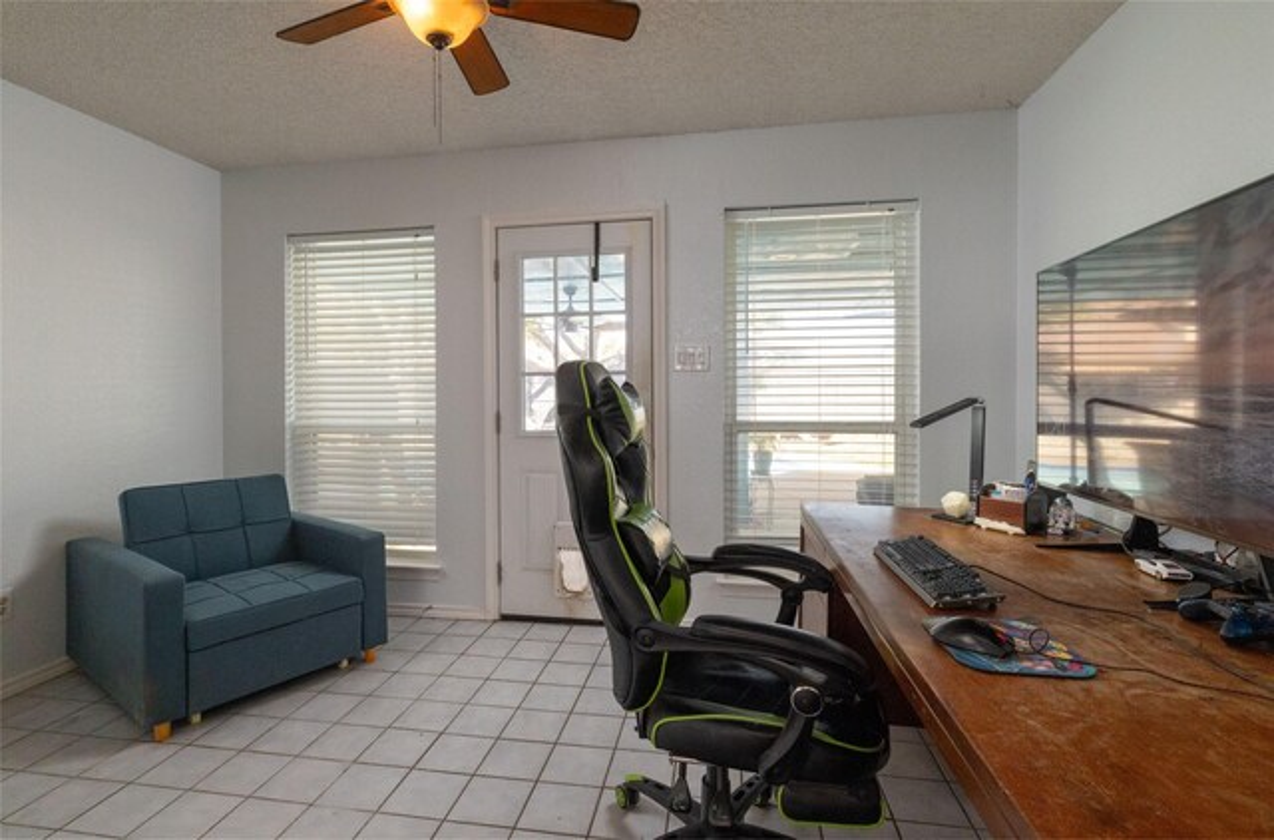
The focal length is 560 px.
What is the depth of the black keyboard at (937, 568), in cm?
127.5
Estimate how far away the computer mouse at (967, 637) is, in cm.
98.4
